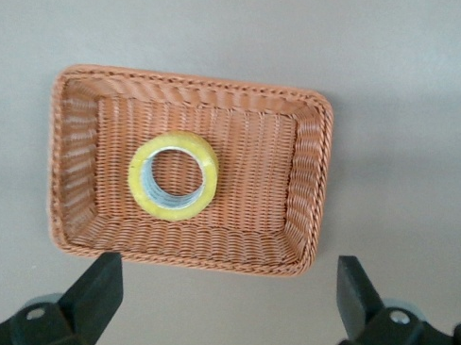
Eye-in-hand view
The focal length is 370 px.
| the brown basket near (266, 132) forward offset from the fingertips along the tool axis | 35.2 centimetres |
| the brown basket near (266, 132) horizontal offset from tool tip | right: 2.7 centimetres |
| the brown basket near (266, 132) up/down offset (gripper frame) | up: 3.8 centimetres |
